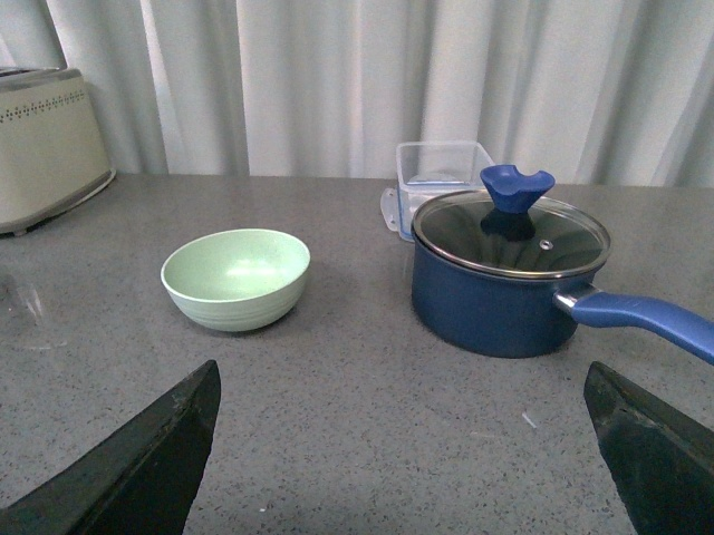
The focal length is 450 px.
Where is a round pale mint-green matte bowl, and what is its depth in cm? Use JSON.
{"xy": [239, 279], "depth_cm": 46.5}
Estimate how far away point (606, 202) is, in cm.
68.8
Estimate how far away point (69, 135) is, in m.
0.648
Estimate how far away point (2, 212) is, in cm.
55.8
